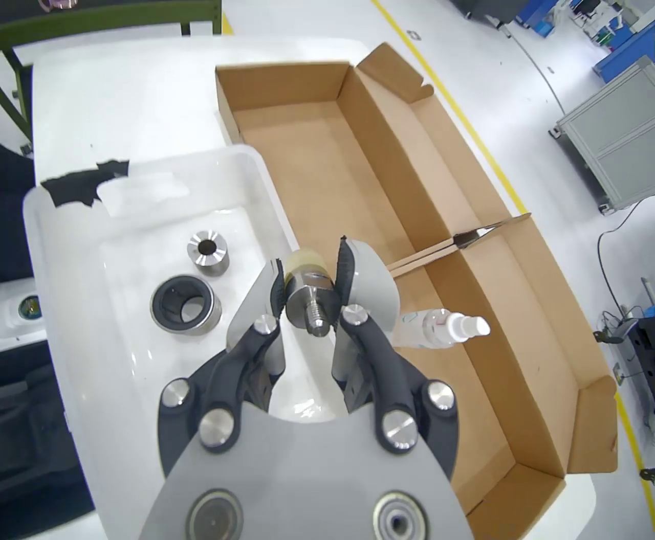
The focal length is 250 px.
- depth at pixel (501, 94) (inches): 76.0
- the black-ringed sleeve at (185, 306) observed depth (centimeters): 26.9
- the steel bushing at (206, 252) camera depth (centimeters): 25.5
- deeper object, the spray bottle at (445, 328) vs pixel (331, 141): pixel (331, 141)
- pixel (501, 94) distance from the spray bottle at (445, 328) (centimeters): 265.8
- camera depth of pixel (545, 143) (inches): 75.2
